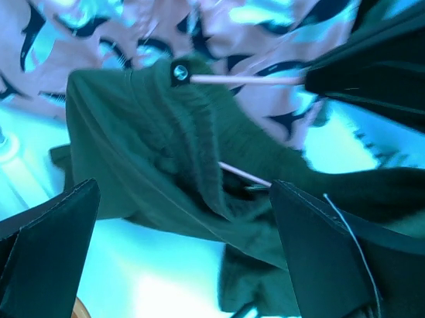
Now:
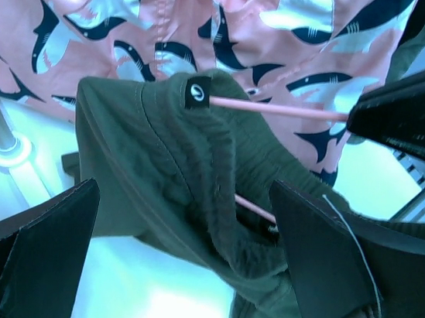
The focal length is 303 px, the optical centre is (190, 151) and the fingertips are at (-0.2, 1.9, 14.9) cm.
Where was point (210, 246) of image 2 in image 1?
[200, 204]
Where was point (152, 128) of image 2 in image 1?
[142, 108]
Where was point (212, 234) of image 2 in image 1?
[202, 191]
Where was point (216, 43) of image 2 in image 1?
[193, 37]
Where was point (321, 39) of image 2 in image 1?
[283, 31]
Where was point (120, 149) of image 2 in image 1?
[113, 130]
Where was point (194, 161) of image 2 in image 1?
[180, 133]
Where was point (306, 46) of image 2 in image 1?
[270, 38]
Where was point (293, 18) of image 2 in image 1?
[258, 14]
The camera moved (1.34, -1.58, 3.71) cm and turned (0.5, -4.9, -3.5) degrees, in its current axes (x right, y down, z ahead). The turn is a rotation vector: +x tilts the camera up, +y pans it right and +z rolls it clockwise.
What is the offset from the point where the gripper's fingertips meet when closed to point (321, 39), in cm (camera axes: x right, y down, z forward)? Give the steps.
In image 1: (283, 31)
Lens distortion: small
Corrected for the turn = (283, 31) rotated by (-0.5, 4.9, 3.5) degrees = (319, 37)
Disparity in x = 319 − 321 = -2 px, too small to triangulate
Estimated depth ≈ 28.1 cm
Right of the camera ≈ 12.3 cm
Down from the camera ≈ -10.5 cm
Offset = (right, down, depth) − fingertips = (12.3, -10.5, 28.1) − (-0.2, 1.9, 14.9) = (12.5, -12.4, 13.2) cm
Between the fingers? no
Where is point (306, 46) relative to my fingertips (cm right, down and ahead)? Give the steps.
In image 1: (270, 38)
Lens distortion: small
Corrected for the turn = (270, 38) rotated by (-0.5, 4.9, 3.5) degrees = (305, 44)
Disparity in y = 44 − 46 = -2 px, too small to triangulate
Estimated depth ≈ 28.7 cm
Right of the camera ≈ 11.2 cm
Down from the camera ≈ -10.0 cm
Offset = (right, down, depth) − fingertips = (11.2, -10.0, 28.7) − (-0.2, 1.9, 14.9) = (11.4, -11.9, 13.8) cm
Between the fingers? no
